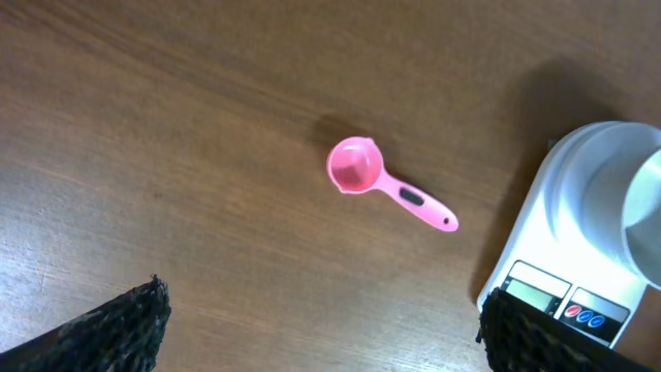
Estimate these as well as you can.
- Out of the surface at (507, 229) and the surface at (178, 122), which is closer in? Reply in plain English.
- The surface at (178, 122) is closer to the camera.
- Measure the straight-line distance from the surface at (81, 329) to the surface at (178, 122). Reply in plain English.
- It comes to 23.2 cm.
- How far from the camera would you say the surface at (81, 329) is? Reply in plain English.
- 6.7 cm from the camera.
- Depth to the surface at (539, 71), please. Reply in plain English.
- Approximately 32.2 cm.
